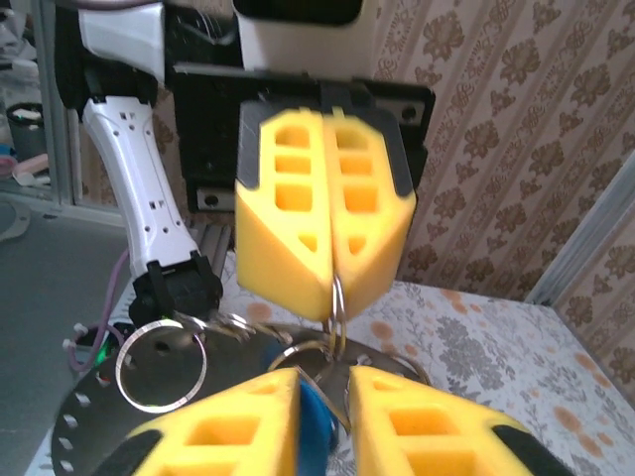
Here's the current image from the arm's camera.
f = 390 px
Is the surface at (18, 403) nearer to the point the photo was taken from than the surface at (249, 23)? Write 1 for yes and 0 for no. 0
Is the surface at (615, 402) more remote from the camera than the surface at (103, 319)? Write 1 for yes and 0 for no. 1
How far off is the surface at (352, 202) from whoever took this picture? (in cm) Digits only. 11.2
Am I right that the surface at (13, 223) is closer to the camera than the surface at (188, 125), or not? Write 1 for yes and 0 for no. 0
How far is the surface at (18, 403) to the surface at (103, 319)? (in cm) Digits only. 12.3
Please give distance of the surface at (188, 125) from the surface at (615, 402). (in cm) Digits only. 80.7
